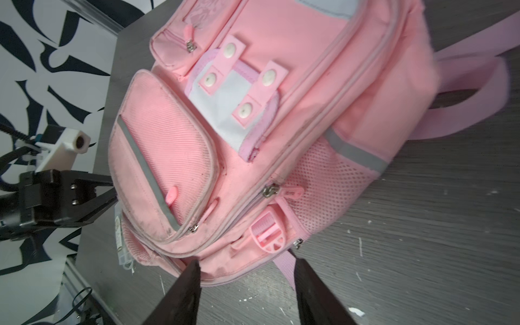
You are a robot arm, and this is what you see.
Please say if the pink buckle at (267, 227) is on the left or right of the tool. To bring the tool in line with the pink buckle at (267, 227), nudge it right.
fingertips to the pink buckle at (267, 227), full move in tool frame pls The hand-frame displacement from the fingertips to the pink buckle at (267, 227) is 0.8 inches right, 1.8 inches down and 2.8 inches forward.
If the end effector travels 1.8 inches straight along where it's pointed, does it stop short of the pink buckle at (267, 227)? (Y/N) Y
